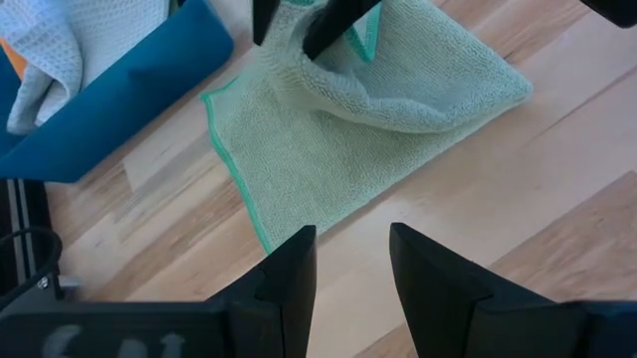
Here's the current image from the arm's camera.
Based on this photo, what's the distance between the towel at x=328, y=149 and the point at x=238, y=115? 8.7 centimeters
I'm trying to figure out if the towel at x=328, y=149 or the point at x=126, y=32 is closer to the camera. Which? the towel at x=328, y=149
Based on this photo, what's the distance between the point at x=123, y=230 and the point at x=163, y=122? 10.8 centimeters
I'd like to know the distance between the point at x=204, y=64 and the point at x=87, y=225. 19.5 centimeters
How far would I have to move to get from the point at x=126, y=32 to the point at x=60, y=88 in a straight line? 8.7 centimeters
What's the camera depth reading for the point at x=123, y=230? 29.4 centimeters
